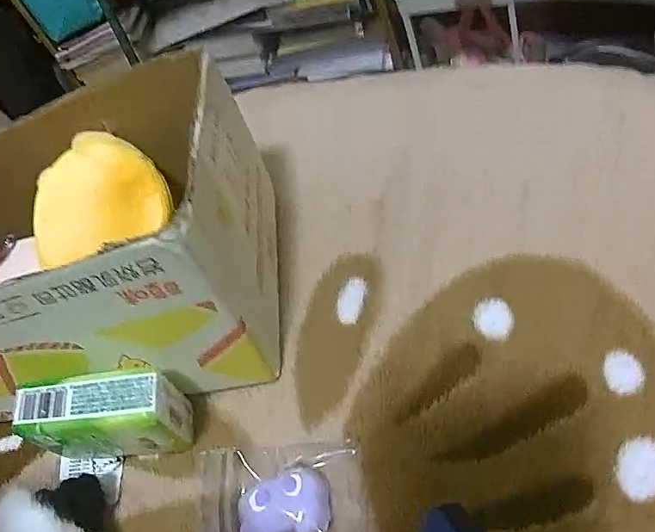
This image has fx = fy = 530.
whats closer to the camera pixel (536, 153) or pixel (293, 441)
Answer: pixel (293, 441)
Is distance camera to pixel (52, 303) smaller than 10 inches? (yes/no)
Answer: yes
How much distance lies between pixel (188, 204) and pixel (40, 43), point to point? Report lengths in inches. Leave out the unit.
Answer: 44.2
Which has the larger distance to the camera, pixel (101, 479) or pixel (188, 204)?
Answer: pixel (101, 479)
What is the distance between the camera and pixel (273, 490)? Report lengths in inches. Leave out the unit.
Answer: 8.2
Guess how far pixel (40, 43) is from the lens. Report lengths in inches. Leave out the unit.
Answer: 39.7
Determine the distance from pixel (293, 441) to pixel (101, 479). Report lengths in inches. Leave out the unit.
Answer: 4.1
